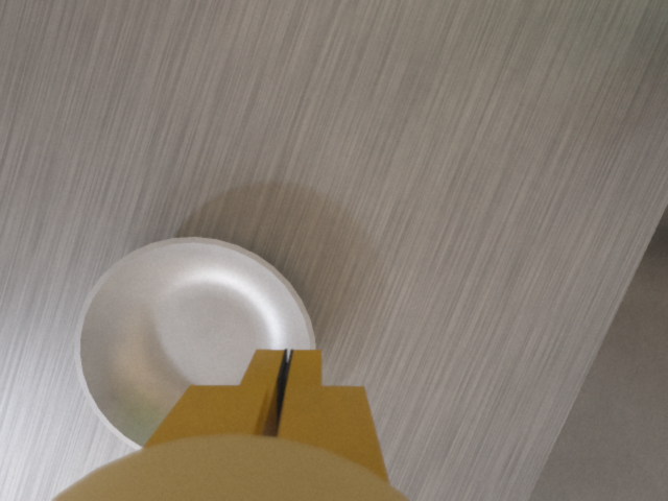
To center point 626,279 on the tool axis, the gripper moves 195 mm right and 21 mm up.
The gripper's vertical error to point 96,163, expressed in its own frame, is 88 mm up.
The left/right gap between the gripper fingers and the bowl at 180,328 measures 69 mm left.
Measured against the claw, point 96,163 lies left.
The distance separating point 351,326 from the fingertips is 97 mm.
